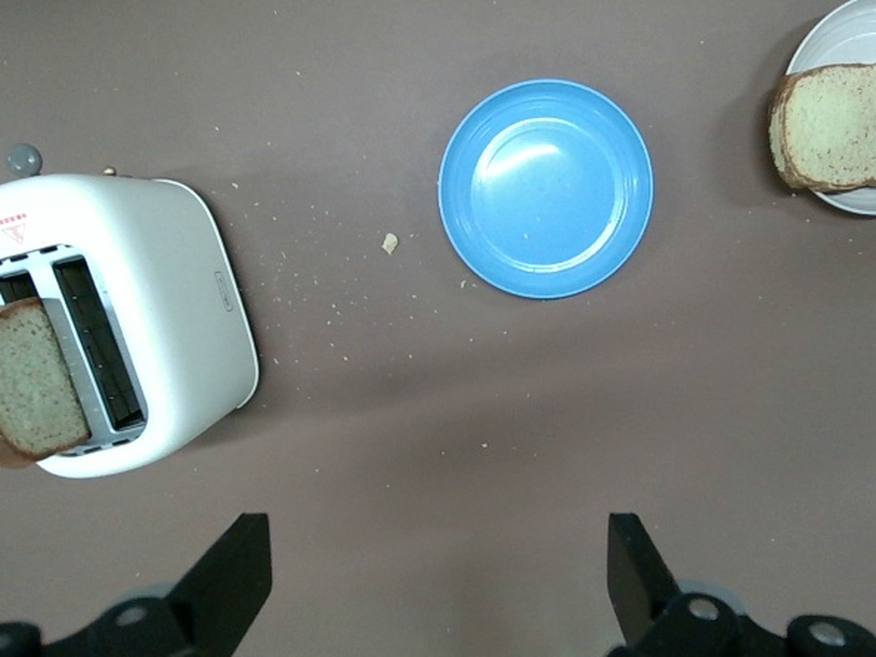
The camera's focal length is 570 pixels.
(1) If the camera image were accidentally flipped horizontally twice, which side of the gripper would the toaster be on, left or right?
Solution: Left.
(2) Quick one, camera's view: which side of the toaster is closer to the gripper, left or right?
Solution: Right.
